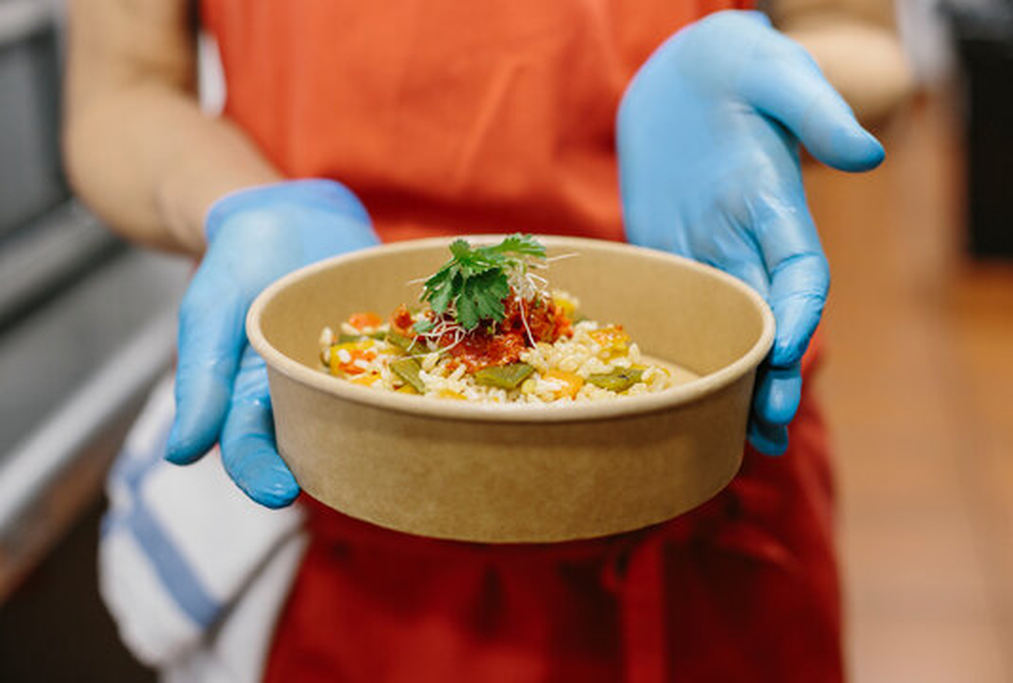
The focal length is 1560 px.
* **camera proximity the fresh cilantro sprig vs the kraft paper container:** kraft paper container
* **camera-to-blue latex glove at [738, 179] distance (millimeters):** 623
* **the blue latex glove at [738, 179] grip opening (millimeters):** 104
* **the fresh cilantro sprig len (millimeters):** 55
